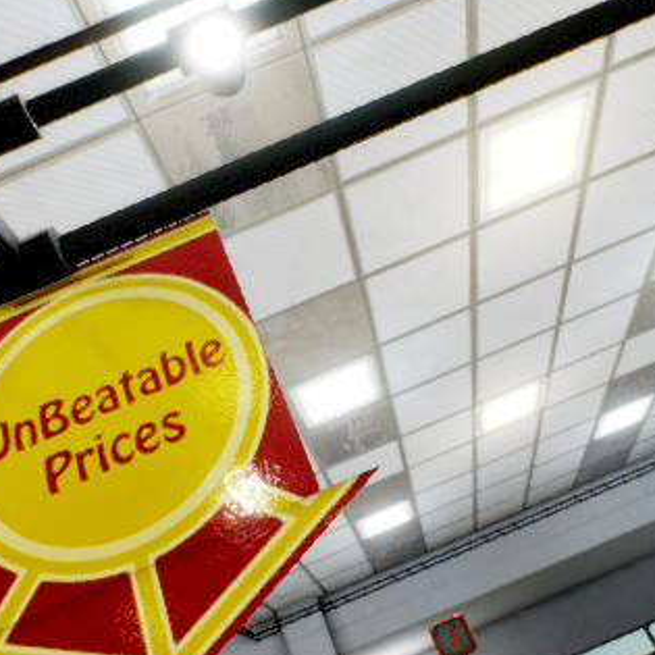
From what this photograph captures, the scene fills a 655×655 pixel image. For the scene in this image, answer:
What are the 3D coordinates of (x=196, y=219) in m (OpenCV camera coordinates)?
(-0.24, -0.19, 1.29)

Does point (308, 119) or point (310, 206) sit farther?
point (310, 206)

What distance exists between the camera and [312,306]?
4.97m

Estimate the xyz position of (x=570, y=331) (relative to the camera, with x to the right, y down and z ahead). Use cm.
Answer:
(241, 8, 664)

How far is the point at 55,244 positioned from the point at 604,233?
5179mm

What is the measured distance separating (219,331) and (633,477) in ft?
36.4

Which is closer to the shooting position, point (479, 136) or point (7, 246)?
point (7, 246)

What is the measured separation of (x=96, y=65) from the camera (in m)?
3.23

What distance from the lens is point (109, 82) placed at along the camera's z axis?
153cm

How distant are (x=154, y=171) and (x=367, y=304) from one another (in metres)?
2.01

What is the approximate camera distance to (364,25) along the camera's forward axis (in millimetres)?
3565

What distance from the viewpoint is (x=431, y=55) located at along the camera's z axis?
3817 millimetres

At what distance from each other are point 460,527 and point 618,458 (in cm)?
275

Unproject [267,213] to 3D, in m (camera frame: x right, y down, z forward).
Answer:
(-0.36, -0.65, 4.19)

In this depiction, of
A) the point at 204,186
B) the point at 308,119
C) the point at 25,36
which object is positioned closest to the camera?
the point at 204,186

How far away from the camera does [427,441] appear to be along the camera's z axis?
739 centimetres

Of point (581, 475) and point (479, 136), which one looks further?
point (581, 475)

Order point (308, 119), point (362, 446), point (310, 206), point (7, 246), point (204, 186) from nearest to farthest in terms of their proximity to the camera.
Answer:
1. point (7, 246)
2. point (204, 186)
3. point (308, 119)
4. point (310, 206)
5. point (362, 446)

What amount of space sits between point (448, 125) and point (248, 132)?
1.23 metres

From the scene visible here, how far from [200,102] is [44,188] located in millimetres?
901

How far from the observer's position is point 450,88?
1.30m

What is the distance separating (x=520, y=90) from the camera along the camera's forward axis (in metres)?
4.21

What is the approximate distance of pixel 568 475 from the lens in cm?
1010
